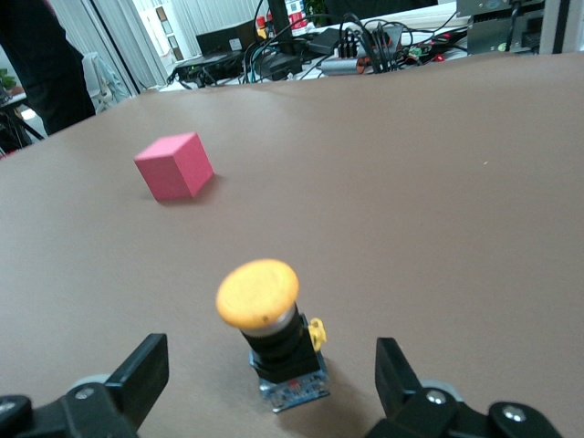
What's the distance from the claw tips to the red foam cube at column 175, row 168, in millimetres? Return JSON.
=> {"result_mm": 301}
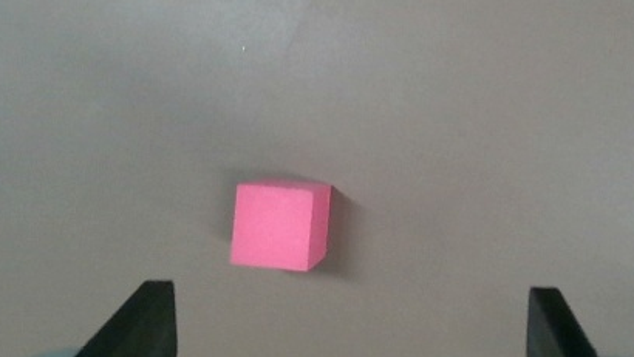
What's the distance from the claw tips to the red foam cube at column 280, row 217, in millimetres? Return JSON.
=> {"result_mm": 287}
